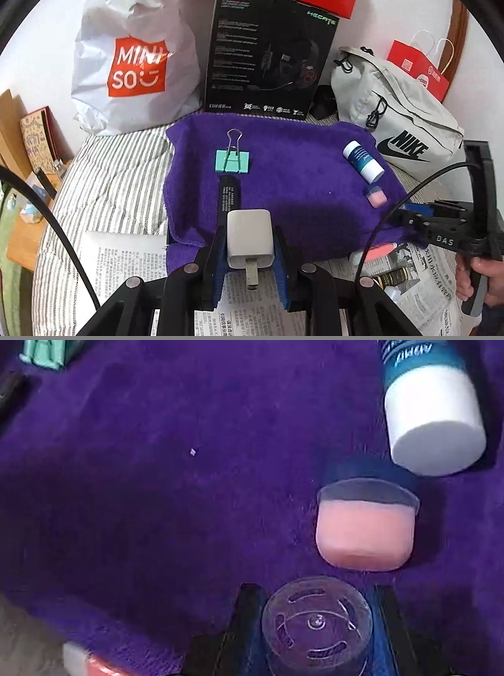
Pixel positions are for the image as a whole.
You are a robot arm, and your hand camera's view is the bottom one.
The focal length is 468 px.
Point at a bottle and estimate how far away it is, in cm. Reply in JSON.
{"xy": [429, 385], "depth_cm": 16.2}
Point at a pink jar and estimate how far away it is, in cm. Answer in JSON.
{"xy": [368, 521], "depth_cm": 15.4}
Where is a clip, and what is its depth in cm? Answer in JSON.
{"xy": [48, 343], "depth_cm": 23.7}
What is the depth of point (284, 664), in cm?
10.4
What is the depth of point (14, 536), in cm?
18.2
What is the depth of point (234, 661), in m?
0.08
